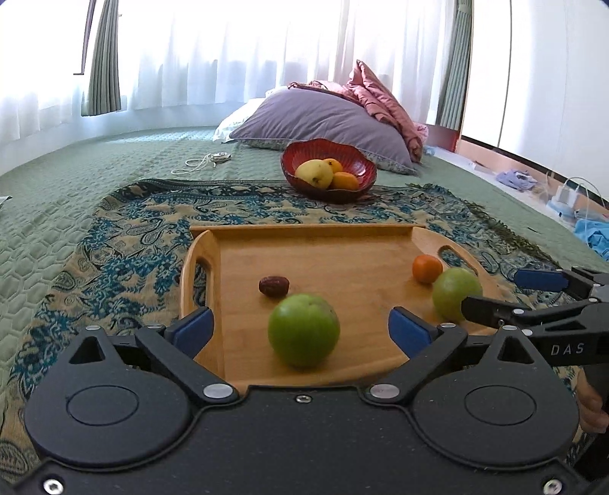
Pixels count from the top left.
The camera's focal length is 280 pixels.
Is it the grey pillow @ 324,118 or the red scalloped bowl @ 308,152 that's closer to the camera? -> The red scalloped bowl is nearer the lens.
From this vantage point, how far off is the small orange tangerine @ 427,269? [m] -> Around 0.324 meters.
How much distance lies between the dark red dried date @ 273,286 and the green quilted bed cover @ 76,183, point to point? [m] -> About 0.693 meters, straight-line.
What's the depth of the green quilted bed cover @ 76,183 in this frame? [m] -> 0.585 meters or so.
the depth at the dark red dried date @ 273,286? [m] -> It's roughly 0.284 meters from the lens.
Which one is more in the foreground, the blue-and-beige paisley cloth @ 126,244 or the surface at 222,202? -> Looks like the blue-and-beige paisley cloth @ 126,244.
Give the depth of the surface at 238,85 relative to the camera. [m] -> Looks like 1.435 meters.
